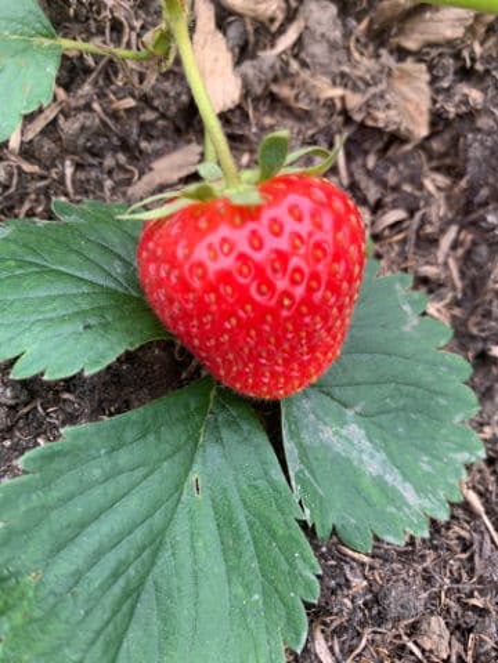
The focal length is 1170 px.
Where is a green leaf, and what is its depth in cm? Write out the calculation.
Pixel: (382, 424)
Edge pixels: (357, 549), (410, 281)
Span in pixels = sqrt((410 - 357)**2 + (549 - 281)**2) = 273 px
Physical span ~ 5.0 cm
Depth = focal length * physical span / span in pixels = 1170 * 5.0 / 273 = 21.4 cm
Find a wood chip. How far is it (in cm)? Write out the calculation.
Pixel: (433, 26)
Edge pixels: (392, 39), (475, 15)
Span in pixels = sqrt((475 - 392)**2 + (39 - 15)**2) = 86 px
Physical span ~ 1.8 cm
Depth = focal length * physical span / span in pixels = 1170 * 1.8 / 86 = 24.5 cm
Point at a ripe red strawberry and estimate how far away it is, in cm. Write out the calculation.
Pixel: (257, 282)
Edge pixels: (158, 312), (363, 249)
Span in pixels = sqrt((363 - 158)**2 + (312 - 249)**2) = 214 px
Physical span ~ 3.3 cm
Depth = focal length * physical span / span in pixels = 1170 * 3.3 / 214 = 18.0 cm
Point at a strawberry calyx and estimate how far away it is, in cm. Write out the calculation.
Pixel: (246, 185)
Edge pixels: (122, 218), (343, 144)
Span in pixels = sqrt((343 - 122)**2 + (218 - 144)**2) = 233 px
Physical span ~ 3.6 cm
Depth = focal length * physical span / span in pixels = 1170 * 3.6 / 233 = 18.1 cm
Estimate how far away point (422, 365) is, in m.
0.217
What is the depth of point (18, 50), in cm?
20.0
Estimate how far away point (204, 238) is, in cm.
17.7
